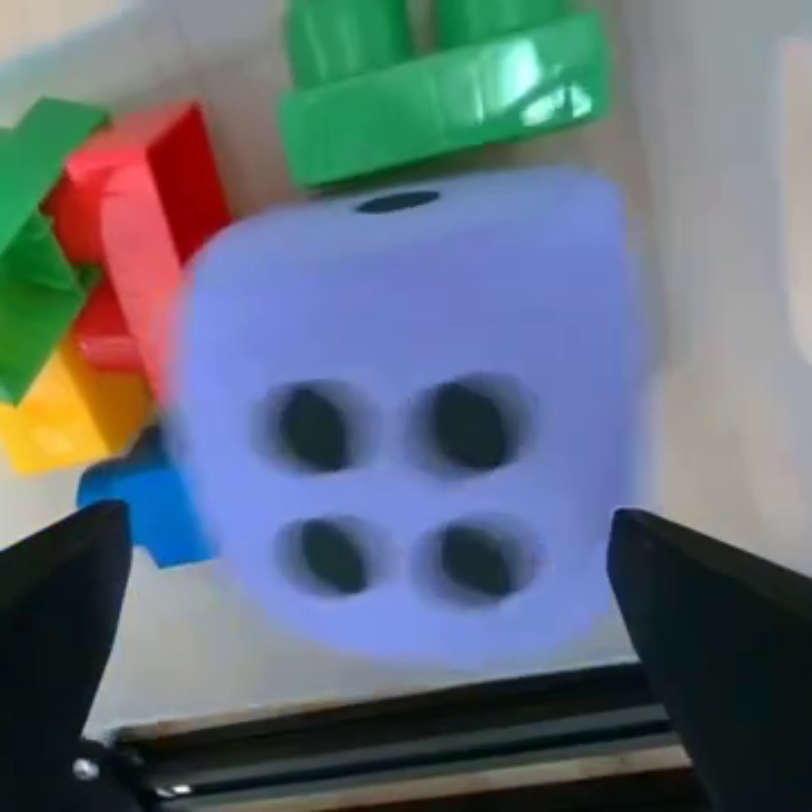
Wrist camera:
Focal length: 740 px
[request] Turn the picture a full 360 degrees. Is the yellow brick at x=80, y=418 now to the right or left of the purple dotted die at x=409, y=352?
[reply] left
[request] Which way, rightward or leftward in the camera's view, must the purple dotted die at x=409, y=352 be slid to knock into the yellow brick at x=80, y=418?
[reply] leftward
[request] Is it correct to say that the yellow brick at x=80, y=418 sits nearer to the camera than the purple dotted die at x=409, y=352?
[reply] no
